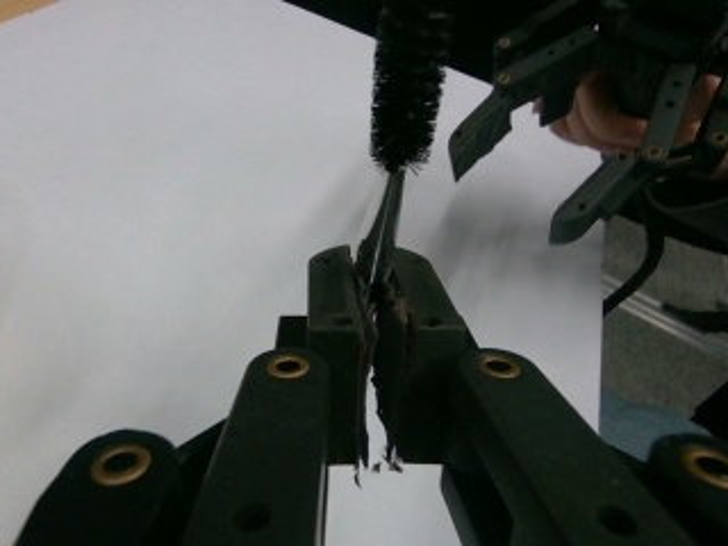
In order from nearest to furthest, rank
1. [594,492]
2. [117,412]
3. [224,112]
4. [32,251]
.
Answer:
[594,492], [117,412], [32,251], [224,112]

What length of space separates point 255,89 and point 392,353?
364mm

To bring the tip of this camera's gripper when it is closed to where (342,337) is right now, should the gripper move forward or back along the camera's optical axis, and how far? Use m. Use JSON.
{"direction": "back", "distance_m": 0.033}

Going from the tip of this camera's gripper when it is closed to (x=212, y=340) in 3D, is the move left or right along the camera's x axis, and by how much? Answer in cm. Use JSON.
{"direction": "left", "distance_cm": 7.6}

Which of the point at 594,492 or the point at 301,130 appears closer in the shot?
the point at 594,492

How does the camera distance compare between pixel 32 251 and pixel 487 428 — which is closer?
pixel 487 428

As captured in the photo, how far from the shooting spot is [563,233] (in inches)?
8.44

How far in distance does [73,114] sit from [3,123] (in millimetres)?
43

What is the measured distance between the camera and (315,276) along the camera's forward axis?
0.10m

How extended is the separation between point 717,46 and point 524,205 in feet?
0.60

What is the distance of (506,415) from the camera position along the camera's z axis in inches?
2.57

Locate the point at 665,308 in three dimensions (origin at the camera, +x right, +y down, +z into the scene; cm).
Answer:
(80.8, 9.5, 140.5)

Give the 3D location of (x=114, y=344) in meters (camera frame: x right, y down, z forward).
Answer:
(-0.120, 0.035, 0.228)

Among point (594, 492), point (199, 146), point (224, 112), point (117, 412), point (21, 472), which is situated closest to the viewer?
point (594, 492)

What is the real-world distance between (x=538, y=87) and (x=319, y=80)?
0.24 m

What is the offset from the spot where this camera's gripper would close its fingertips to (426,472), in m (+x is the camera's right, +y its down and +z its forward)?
(0.030, 0.086, 0.121)

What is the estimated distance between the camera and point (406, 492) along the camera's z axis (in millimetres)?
226

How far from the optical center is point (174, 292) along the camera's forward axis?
0.840 feet

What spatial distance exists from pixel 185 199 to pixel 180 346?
0.350 feet

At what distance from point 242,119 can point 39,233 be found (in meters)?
0.17

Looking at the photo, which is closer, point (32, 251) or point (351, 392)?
point (351, 392)

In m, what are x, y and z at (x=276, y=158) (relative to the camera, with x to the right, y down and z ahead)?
(-0.063, -0.082, 0.350)

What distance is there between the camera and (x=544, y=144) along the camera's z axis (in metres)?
0.47

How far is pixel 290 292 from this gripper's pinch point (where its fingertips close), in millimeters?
170

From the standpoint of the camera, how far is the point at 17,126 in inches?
11.80

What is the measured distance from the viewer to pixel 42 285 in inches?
9.29

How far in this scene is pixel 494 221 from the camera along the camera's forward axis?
0.37m
